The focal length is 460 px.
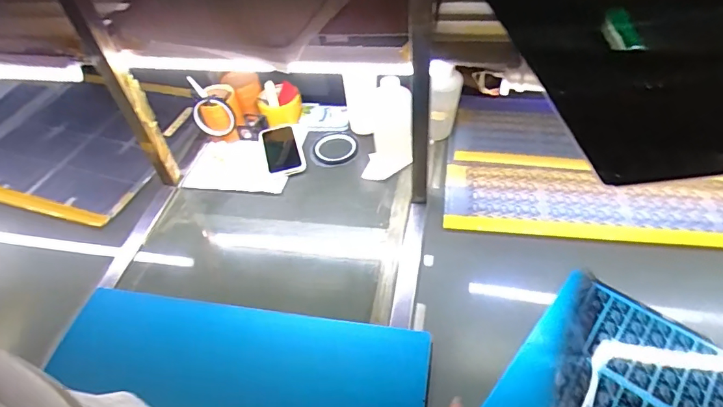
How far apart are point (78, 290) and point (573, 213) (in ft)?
3.873

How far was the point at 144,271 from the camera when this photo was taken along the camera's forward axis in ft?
3.778

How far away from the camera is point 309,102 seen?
3.413ft

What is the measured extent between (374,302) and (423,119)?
1.010 ft

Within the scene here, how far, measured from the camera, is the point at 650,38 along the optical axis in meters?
0.849

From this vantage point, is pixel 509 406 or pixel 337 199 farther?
pixel 337 199

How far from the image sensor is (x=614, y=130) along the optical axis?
97.0cm

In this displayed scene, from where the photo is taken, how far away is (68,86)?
3.453 feet

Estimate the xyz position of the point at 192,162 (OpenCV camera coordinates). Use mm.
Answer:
(-355, -85, 966)

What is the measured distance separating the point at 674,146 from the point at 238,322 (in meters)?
0.930

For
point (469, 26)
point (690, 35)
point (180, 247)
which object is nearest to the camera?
point (469, 26)

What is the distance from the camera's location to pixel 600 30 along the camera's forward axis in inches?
32.82

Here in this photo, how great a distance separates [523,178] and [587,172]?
0.115 meters

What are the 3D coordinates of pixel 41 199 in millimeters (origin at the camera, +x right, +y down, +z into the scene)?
(-634, -7, 915)

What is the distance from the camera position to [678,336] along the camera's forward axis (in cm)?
64.3

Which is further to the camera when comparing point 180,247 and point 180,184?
point 180,247

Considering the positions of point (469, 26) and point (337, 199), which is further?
point (337, 199)

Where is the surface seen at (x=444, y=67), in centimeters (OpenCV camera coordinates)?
(14.3, -23.4, 79.5)

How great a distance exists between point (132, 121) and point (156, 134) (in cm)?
4.4

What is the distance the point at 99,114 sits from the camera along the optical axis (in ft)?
3.414

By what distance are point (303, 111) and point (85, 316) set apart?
0.576 m

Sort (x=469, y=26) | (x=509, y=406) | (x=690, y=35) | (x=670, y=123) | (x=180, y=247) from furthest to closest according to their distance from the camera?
(x=180, y=247) > (x=670, y=123) > (x=690, y=35) > (x=469, y=26) > (x=509, y=406)

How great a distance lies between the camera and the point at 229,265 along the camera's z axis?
111.6cm
